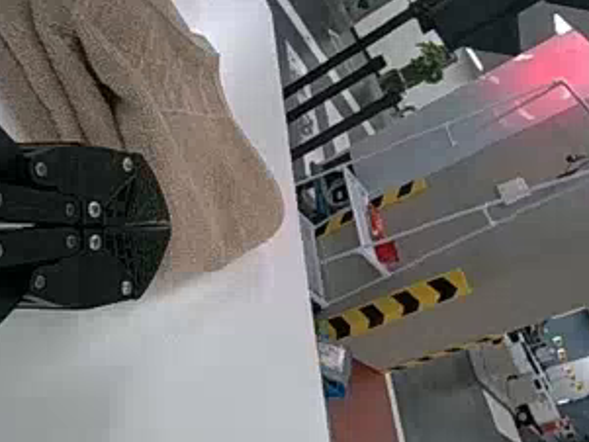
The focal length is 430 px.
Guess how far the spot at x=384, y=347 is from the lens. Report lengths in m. It's roughly 2.415 m from the lens.
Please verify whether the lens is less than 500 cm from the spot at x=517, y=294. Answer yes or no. Yes.
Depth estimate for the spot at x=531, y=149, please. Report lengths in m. 2.063 m, roughly.
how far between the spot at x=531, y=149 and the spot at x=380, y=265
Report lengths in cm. That's roughly 95.6 cm.
